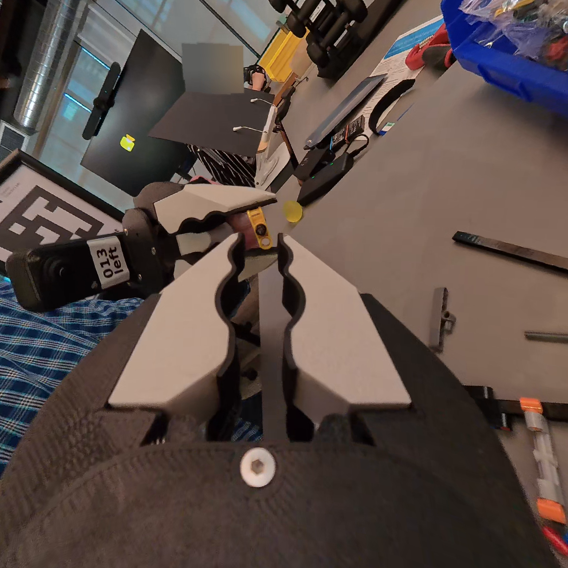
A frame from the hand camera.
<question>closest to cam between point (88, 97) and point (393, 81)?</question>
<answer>Point (393, 81)</answer>
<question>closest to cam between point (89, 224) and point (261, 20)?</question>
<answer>Point (89, 224)</answer>
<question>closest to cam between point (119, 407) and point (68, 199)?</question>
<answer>Point (119, 407)</answer>
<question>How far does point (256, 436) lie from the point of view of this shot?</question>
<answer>15.0 inches</answer>
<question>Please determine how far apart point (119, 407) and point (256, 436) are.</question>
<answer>14.1 inches</answer>
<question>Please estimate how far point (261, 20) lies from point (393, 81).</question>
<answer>179.4 inches</answer>
